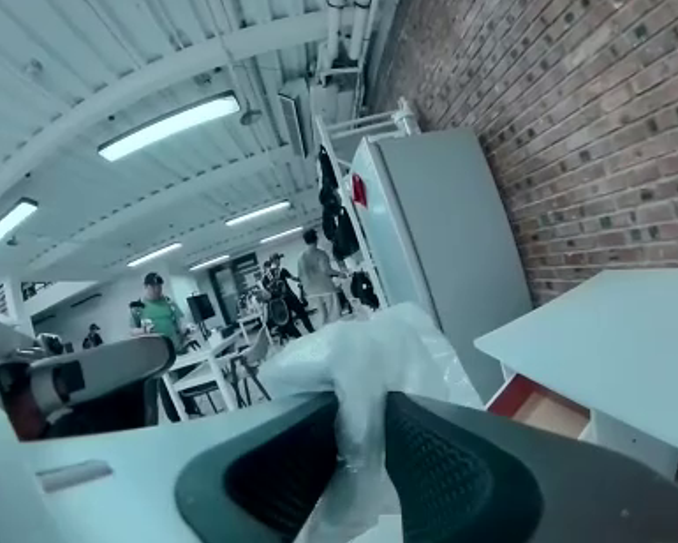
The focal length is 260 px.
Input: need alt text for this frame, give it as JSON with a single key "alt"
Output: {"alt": "Wrist camera view of a dark gripper holding crumpled translucent plastic, with people in the background"}
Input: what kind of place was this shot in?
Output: It's an indoor workshop or lab-like space with a brick wall and strip lights on the ceiling.
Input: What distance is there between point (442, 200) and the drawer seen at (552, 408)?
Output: The distance is about 0.82 m.
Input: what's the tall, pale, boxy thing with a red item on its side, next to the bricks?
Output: It looks like a refrigerator or a tall cabinet.
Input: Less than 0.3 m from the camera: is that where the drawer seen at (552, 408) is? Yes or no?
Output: No
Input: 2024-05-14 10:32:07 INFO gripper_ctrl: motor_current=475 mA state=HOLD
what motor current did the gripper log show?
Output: The log shows a motor current of 475 mA.
